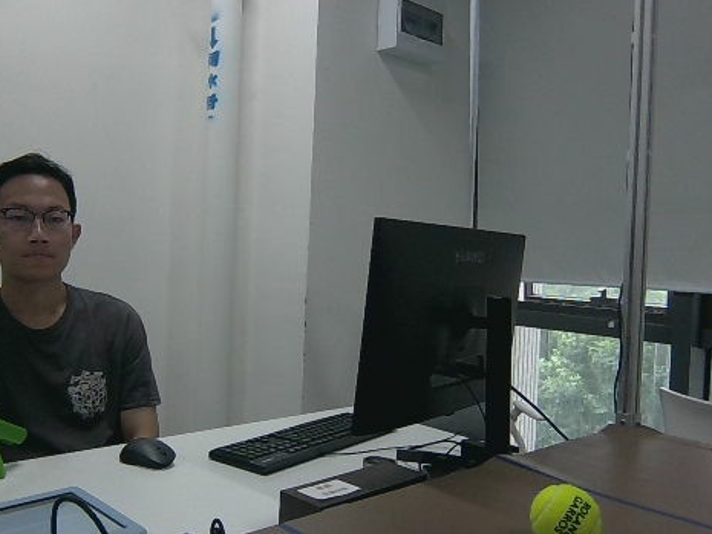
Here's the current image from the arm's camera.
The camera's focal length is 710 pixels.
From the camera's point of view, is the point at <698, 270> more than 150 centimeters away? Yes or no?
yes
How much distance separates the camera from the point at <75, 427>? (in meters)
It's about 1.452 meters away.
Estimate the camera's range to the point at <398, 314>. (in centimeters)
Roughly 104.8 centimeters.
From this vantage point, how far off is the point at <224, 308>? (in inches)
Close to 102.5 inches.
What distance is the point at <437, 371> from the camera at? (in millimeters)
Around 1150 millimeters.
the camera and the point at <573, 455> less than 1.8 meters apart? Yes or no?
yes
